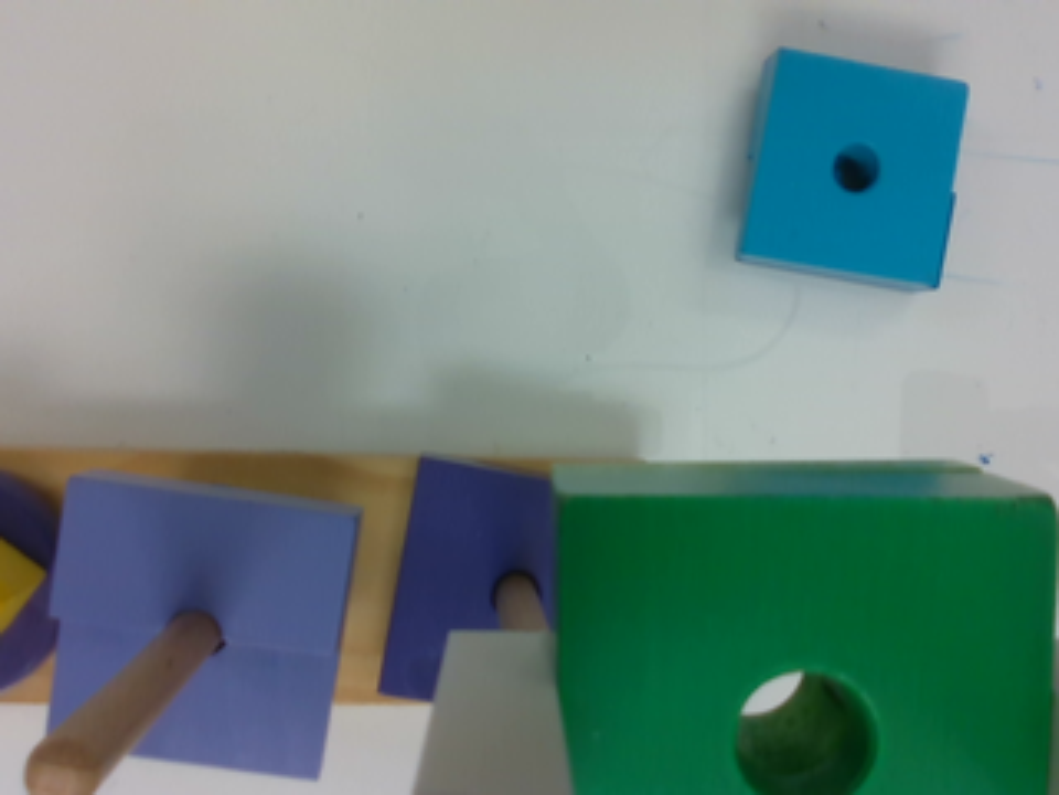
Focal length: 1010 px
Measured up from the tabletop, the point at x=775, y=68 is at 2.4 cm.
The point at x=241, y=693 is 8.2 cm above the tabletop.
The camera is 36.9 cm above the tabletop.
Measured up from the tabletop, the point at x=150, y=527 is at 8.9 cm.
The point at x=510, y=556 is 3.6 cm above the tabletop.
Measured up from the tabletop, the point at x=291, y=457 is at 1.7 cm.
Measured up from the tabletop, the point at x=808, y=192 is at 2.4 cm.
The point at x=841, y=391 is 0.0 cm above the tabletop.
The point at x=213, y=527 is 8.8 cm above the tabletop.
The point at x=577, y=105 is 0.0 cm above the tabletop.
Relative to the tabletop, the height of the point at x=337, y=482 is 1.8 cm.
